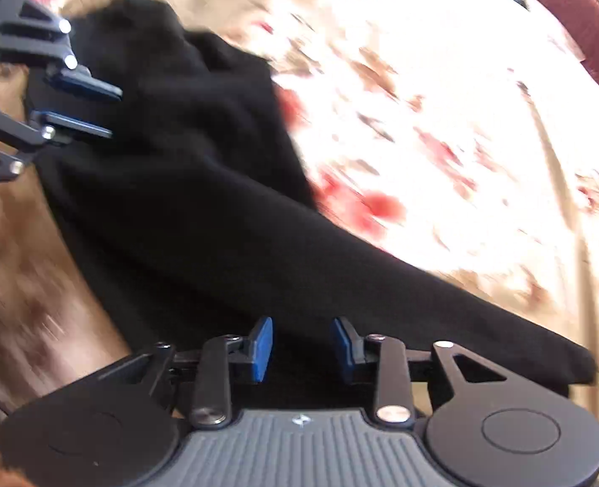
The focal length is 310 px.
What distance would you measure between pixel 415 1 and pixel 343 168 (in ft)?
1.536

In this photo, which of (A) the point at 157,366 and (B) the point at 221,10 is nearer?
(A) the point at 157,366

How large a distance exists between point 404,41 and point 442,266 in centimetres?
33.9

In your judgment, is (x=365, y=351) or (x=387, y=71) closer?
(x=365, y=351)

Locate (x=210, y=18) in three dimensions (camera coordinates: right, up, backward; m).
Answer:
(-0.116, 0.296, -0.322)

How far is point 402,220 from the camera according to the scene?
268mm

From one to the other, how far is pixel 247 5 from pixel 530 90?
49.1 centimetres

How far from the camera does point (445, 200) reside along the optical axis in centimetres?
28.6

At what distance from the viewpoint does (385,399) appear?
0.060 metres

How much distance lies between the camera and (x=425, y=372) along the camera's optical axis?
0.266 ft

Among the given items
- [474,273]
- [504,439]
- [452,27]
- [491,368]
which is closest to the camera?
[504,439]

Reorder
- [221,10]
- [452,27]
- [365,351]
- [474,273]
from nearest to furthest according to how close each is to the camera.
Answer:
1. [365,351]
2. [474,273]
3. [221,10]
4. [452,27]

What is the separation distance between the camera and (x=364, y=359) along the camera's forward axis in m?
0.088

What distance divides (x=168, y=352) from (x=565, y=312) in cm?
40.8

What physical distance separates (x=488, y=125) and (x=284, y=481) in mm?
435

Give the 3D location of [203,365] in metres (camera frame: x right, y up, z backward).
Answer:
(-0.025, -0.032, -0.075)

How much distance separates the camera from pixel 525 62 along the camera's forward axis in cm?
44.0

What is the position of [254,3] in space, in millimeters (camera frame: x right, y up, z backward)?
(-65, 343, -348)

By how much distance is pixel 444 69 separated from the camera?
0.362 metres

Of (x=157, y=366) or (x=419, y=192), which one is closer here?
(x=157, y=366)

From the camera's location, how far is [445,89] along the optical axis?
346 mm

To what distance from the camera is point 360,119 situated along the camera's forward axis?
0.977 feet

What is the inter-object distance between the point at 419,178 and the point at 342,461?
0.943ft
